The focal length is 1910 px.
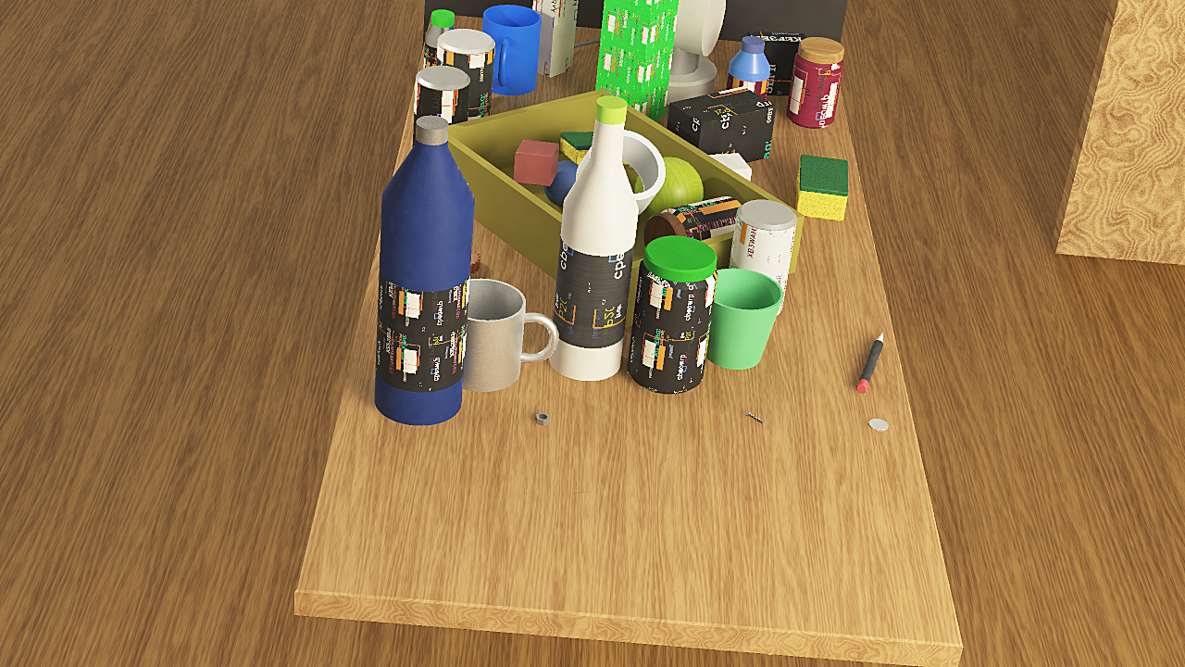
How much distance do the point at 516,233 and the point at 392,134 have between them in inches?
75.74

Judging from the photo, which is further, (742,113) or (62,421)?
(62,421)

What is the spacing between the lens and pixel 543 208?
2.15 meters

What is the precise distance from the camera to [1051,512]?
3.12 m

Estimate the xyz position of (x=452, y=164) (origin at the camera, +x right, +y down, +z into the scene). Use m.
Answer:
(-0.131, -0.158, 1.782)

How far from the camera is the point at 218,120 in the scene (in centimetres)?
405.1

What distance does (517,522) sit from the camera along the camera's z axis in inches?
69.89

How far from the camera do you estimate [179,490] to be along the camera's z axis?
9.703 ft

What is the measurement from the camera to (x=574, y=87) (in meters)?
2.61

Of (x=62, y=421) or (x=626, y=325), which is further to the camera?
(x=62, y=421)

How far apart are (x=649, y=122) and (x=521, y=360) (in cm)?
50.1

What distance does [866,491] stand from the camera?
186.8cm

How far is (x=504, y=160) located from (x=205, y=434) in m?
0.96

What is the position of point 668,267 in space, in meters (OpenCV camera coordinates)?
(0.076, -0.066, 1.905)

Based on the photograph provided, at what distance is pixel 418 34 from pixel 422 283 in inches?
110.87

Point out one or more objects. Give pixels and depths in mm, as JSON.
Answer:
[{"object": "sponge", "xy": [822, 187], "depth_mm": 2329}, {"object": "marker", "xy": [870, 365], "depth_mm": 2046}]

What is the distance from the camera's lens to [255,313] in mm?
3414

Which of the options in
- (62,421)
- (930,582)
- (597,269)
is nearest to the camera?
(930,582)
